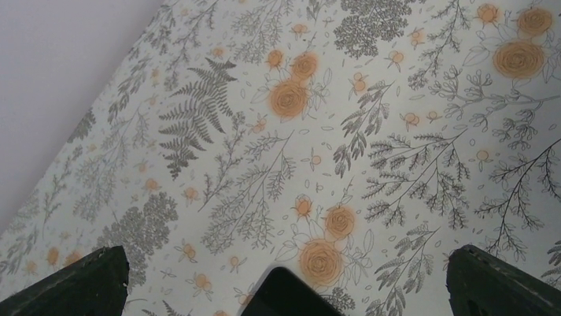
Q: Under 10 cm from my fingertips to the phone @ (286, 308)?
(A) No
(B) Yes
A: A
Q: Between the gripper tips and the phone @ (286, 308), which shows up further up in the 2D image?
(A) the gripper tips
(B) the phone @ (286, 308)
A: A
